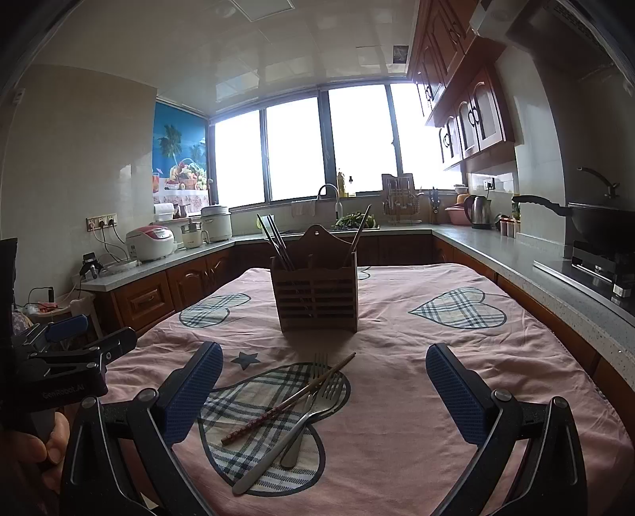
the spot at (x=457, y=109) minus the pink-clothed table at (x=486, y=357) depth (cm): 90.6
the spot at (x=265, y=195) minus the chopstick at (x=290, y=401) depth (cm): 216.4
the spot at (x=404, y=151) minus the wooden holder at (x=318, y=296) depth (cm): 161.4
the spot at (x=434, y=167) minus the spot at (x=220, y=428) depth (cm): 177.5
the spot at (x=493, y=181) observed depth (cm): 139.5
straight-line distance the spot at (x=493, y=181) to the chopstick at (x=290, y=401) (cm): 191.6
range to the spot at (x=310, y=439) (cm): 20.4
